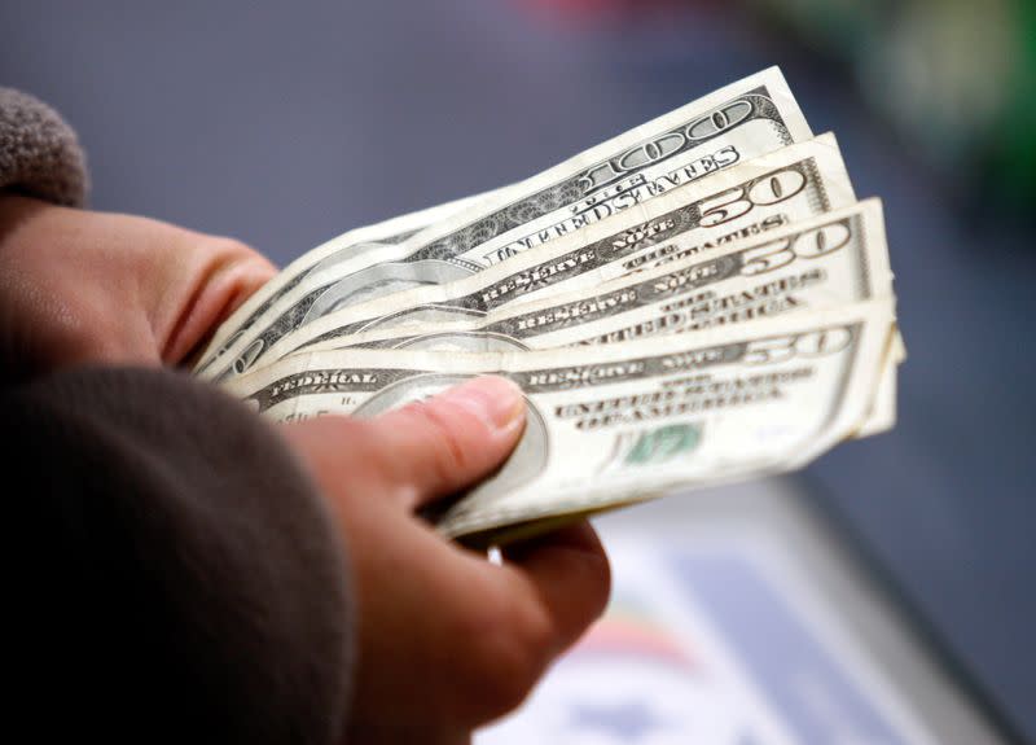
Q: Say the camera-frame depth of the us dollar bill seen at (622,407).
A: 302 millimeters
